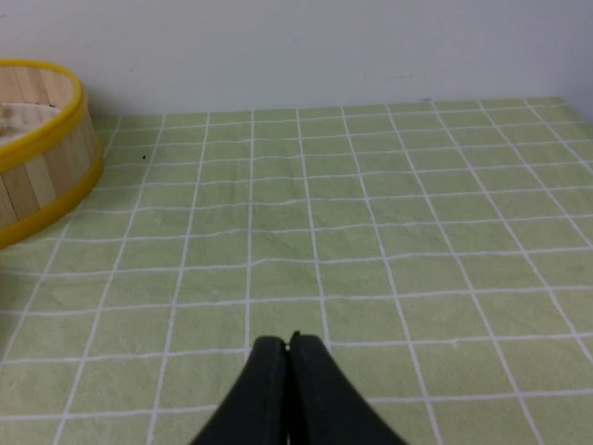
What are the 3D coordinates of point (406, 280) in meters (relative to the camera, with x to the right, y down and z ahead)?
(0.072, 0.038, 0.370)

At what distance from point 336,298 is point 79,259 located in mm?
189

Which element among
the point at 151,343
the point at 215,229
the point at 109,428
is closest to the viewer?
the point at 109,428

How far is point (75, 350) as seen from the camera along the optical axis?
32.5 centimetres

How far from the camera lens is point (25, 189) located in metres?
0.413

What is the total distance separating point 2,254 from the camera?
1.327ft

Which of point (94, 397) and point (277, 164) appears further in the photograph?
point (277, 164)

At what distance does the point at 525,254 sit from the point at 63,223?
13.53 inches

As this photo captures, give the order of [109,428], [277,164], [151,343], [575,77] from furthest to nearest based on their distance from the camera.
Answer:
[575,77]
[277,164]
[151,343]
[109,428]

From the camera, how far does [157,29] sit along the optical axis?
547 millimetres

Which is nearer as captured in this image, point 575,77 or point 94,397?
point 94,397

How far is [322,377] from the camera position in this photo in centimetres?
9.4

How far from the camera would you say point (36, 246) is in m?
0.410

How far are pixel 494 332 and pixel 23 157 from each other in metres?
0.341

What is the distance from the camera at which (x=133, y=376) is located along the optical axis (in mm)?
308

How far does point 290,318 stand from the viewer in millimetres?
343

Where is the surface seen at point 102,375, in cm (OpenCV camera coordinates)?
(-10.9, 8.6, 30.9)

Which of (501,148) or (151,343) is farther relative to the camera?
(501,148)

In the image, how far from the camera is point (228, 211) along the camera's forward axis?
1.458 feet

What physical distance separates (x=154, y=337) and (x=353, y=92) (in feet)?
1.170

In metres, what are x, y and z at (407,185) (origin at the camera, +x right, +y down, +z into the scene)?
(0.091, -0.031, 0.466)

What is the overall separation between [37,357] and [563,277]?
0.328 m

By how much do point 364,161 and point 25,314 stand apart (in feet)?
0.988
